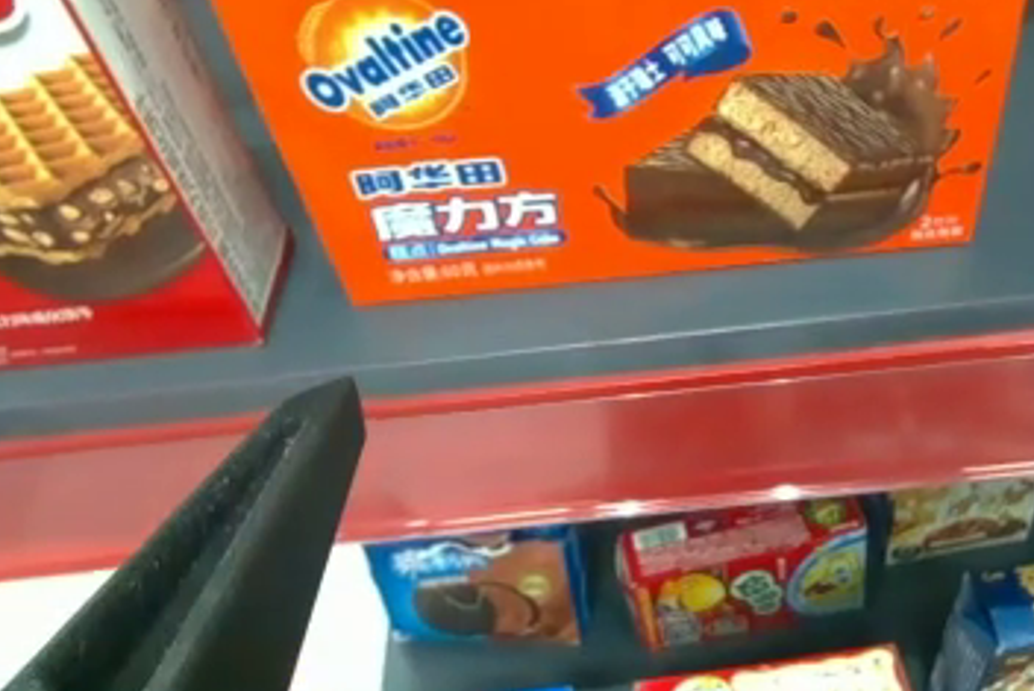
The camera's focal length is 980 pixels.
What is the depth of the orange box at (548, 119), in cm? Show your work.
Real size ≈ 17.2 cm
Endpoints: (265, 119), (997, 119)
Apparent size = 997 - 265 = 732 px
Distance = focal length × real size / apparent size = 980 × 17.2 / 732 = 23.0 cm
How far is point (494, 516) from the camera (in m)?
0.270
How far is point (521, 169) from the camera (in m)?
0.237
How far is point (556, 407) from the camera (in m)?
0.252
